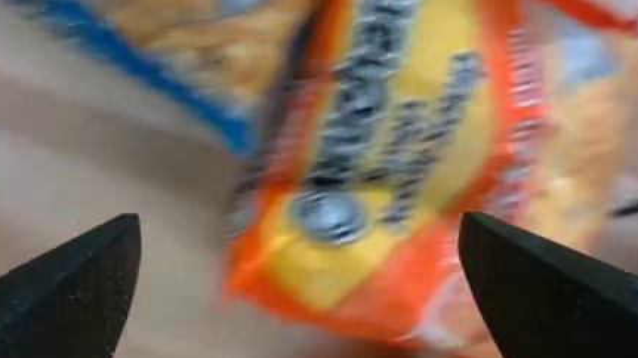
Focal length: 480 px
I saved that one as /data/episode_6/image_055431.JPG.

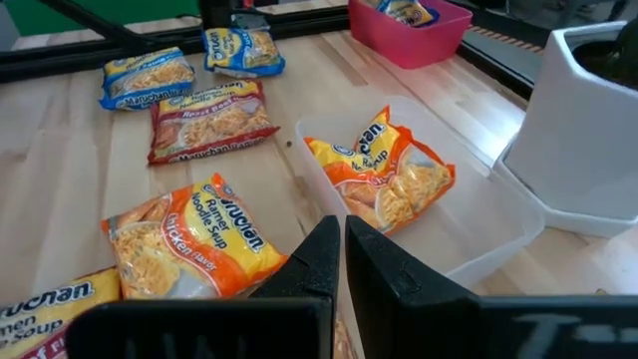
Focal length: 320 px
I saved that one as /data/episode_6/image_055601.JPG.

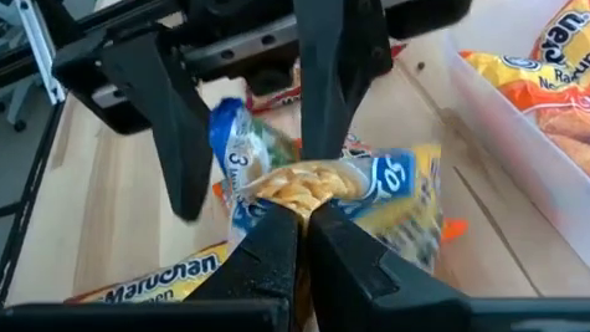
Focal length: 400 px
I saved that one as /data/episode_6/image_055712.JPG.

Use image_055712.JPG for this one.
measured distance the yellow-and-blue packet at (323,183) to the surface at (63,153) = 39.9 cm
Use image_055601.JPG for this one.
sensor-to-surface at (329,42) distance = 58.3 cm
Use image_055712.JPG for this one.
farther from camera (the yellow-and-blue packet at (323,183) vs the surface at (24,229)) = the surface at (24,229)
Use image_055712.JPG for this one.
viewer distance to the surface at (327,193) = 10.6 cm
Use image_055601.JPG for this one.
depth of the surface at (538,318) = 3.7 cm
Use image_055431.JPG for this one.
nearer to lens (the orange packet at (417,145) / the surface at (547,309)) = the surface at (547,309)
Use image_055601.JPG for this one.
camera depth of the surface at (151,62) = 45.0 cm
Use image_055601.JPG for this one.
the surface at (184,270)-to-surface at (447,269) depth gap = 3.6 cm
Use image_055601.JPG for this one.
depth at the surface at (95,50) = 52.7 cm
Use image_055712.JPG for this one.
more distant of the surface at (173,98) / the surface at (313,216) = the surface at (173,98)
